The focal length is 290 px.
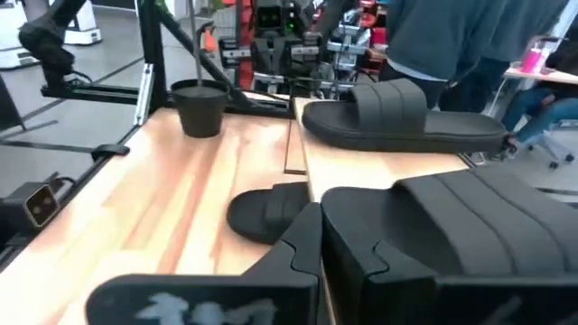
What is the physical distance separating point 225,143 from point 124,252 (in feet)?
1.001

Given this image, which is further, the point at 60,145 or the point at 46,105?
the point at 46,105

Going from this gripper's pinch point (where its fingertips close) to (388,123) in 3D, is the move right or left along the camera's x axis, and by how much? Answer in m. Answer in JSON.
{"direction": "right", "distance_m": 0.104}

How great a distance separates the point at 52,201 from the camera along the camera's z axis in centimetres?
38.0

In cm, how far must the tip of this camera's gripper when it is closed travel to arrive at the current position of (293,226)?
2.8

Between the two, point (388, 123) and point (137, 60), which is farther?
point (137, 60)

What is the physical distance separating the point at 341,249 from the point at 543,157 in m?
3.350

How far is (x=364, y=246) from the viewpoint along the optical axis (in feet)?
0.227

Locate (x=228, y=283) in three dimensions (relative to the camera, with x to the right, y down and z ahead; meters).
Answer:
(-0.007, 0.014, 0.034)

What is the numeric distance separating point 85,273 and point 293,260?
0.365 m

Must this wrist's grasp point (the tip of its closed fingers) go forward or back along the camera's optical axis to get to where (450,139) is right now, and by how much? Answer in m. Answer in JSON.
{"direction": "forward", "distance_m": 0.240}

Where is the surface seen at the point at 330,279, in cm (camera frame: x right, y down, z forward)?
(1.2, 3.4, 8.6)

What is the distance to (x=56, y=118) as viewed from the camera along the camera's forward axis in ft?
7.424

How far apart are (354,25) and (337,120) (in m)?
1.955

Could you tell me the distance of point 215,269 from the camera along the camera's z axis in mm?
349

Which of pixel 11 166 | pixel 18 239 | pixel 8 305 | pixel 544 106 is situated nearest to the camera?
pixel 8 305

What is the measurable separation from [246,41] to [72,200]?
1.229ft

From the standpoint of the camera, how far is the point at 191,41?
0.649 meters

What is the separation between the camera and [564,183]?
7.289 feet

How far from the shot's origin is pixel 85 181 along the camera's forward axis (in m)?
0.455

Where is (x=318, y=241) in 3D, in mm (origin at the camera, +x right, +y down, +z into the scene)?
(7, 20, 73)

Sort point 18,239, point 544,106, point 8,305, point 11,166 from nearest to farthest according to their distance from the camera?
point 8,305, point 18,239, point 11,166, point 544,106

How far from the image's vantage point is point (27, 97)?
251.2 centimetres

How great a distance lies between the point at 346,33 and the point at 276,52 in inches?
69.72

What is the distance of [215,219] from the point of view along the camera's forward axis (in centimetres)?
42.0

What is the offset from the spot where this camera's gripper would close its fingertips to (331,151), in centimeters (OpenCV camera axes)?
(3.7, -3.2, 22.5)

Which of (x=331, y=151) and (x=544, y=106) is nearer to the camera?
(x=331, y=151)
